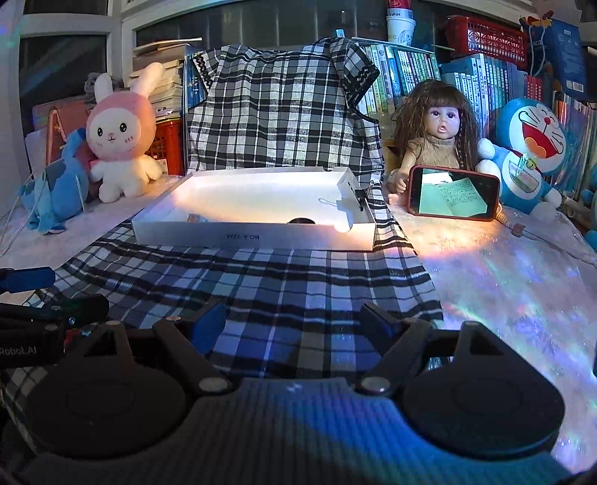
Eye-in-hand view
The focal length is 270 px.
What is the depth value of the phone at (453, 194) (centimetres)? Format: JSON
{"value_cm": 39.0}
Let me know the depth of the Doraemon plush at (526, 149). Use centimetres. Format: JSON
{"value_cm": 36.3}
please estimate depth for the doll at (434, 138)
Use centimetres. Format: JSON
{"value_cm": 42.4}
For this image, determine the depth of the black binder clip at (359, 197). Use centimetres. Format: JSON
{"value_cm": 37.3}
